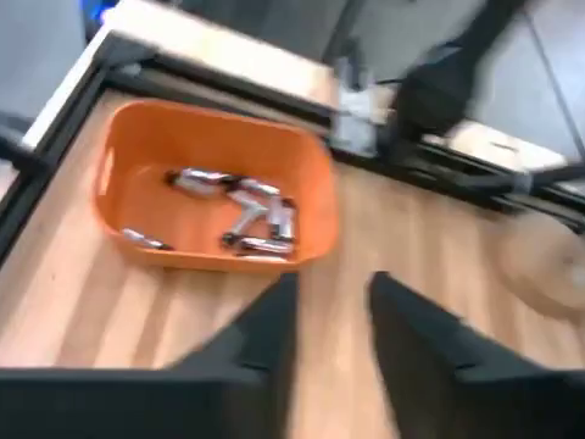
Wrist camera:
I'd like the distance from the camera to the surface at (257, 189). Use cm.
42.8
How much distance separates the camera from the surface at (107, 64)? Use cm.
44.3
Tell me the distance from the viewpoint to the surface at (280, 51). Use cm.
57.4
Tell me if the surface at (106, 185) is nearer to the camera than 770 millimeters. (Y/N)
Y.
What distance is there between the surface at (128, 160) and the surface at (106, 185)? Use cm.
4.6
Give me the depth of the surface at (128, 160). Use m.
0.378
